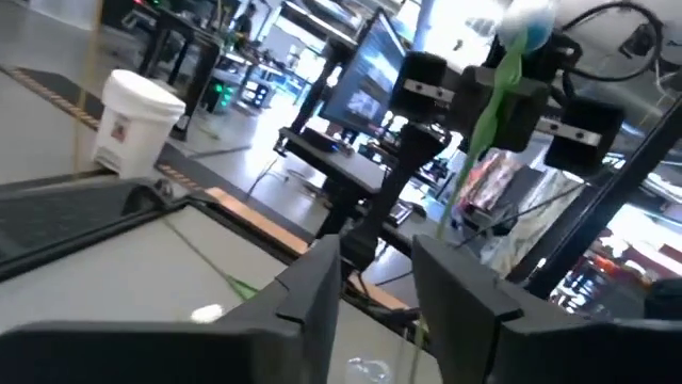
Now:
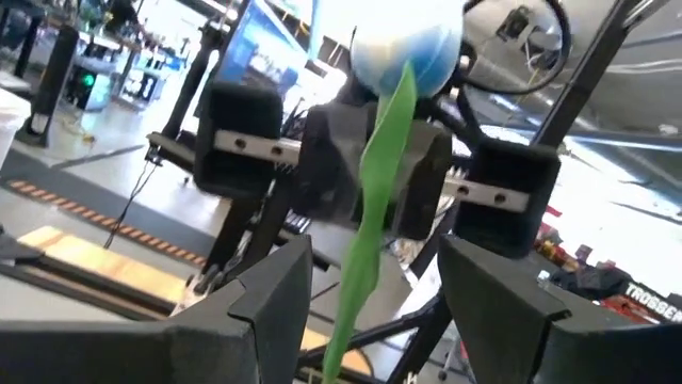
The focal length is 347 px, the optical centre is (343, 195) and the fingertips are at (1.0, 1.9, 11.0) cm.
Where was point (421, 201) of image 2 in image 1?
[522, 124]
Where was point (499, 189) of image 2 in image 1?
[579, 129]
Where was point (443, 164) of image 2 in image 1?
[541, 105]
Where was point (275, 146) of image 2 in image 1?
[438, 91]
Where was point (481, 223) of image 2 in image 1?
[564, 155]
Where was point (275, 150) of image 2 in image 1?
[438, 93]
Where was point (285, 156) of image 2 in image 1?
[443, 97]
